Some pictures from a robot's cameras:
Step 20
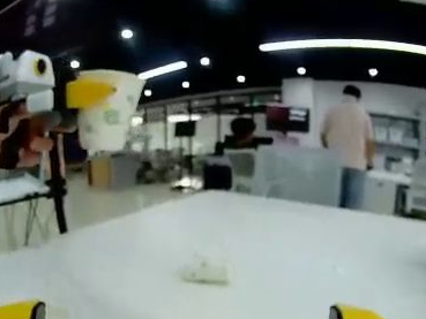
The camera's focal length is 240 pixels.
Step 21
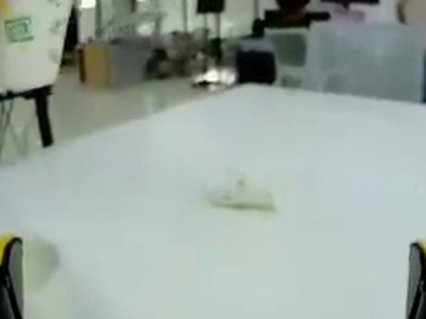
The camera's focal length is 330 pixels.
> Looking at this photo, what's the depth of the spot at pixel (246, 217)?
around 0.445 meters
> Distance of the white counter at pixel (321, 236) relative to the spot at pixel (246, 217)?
around 0.105 meters
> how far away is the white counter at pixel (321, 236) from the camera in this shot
around 0.394 meters
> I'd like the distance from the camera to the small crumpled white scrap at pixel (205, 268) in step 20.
around 0.404 meters
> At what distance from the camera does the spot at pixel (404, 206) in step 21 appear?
around 0.427 meters
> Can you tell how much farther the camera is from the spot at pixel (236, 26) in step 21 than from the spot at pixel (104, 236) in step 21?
around 5.202 meters
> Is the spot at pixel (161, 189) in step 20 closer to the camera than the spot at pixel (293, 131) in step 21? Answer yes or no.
no
